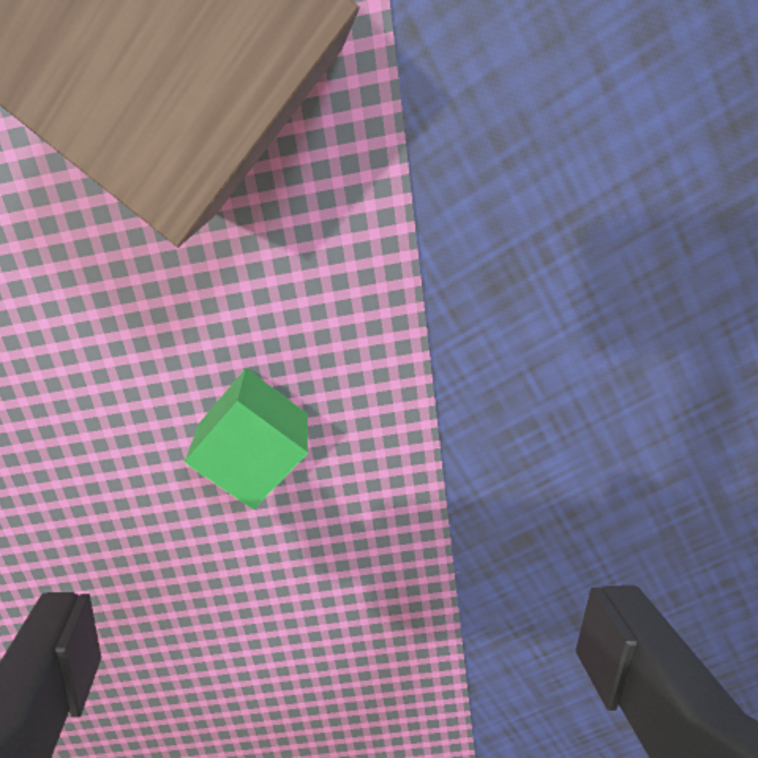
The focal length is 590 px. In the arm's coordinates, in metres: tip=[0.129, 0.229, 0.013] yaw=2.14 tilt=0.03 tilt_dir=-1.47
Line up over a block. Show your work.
Block: pixel (250, 439)
Spot straight below the gripper: (326, 431)
Offset right in the picture ≈ -0.025 m
Offset up in the picture ≈ 0.011 m
Picture right, in the arm's axes = (cos(yaw), sin(yaw)) = (cos(2.14), sin(2.14)) = (-0.539, 0.842)
Picture up, in the arm's axes = (-sin(yaw), cos(yaw)) = (-0.842, -0.539)
Move = offset right × picture right + offset up × picture up = -0.025 × (-0.539, 0.842) + 0.011 × (-0.842, -0.539) = (0.004, -0.027) m
New position = tip + move = (0.129, 0.229) + (0.004, -0.027) = (0.133, 0.202) m
Length of the move = √(0.004² + (-0.027)²) = 0.027 m
Lined up to begin with (within 0.02 m)? 0.027 ≥ 0.02, so no
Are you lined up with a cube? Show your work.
Cube: pixel (150, 87)
Spot straight below the gripper: (326, 431)
Offset right in the picture ≈ -0.039 m
Offset up in the picture ≈ 0.108 m
Picture right, in the arm's axes = (cos(yaw), sin(yaw)) = (cos(2.14), sin(2.14)) = (-0.539, 0.842)
Picture up, in the arm's axes = (-sin(yaw), cos(yaw)) = (-0.842, -0.539)
Move = offset right × picture right + offset up × picture up = -0.039 × (-0.539, 0.842) + 0.108 × (-0.842, -0.539) = (-0.070, -0.091) m
New position = tip + move = (0.129, 0.229) + (-0.070, -0.091) = (0.059, 0.138) m
Length of the move = √((-0.070)² + (-0.091)²) = 0.115 m
Lined up (within 0.02 m)? 0.115 ≥ 0.02, so no
